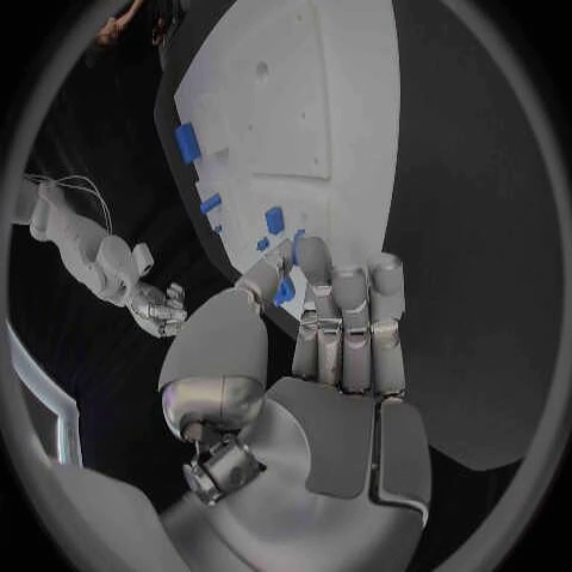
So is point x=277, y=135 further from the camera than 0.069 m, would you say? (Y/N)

Y.

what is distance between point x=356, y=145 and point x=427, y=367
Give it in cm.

21.7

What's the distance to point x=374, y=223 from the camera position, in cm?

11.9

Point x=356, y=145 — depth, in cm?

9.5

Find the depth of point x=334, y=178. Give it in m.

0.122

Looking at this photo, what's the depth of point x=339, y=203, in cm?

13.2

